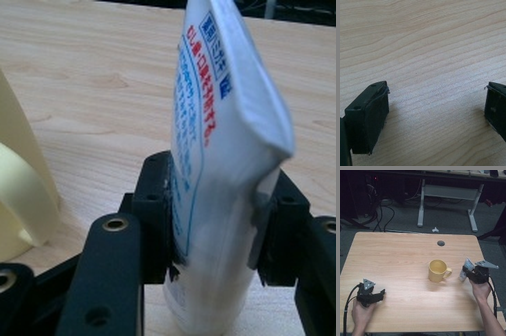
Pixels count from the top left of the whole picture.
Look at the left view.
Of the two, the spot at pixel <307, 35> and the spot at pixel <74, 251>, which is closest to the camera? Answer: the spot at pixel <74, 251>
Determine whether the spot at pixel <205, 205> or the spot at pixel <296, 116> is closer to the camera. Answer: the spot at pixel <205, 205>
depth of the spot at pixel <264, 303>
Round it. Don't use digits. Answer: six inches
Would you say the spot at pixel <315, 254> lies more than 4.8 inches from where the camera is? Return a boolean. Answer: false
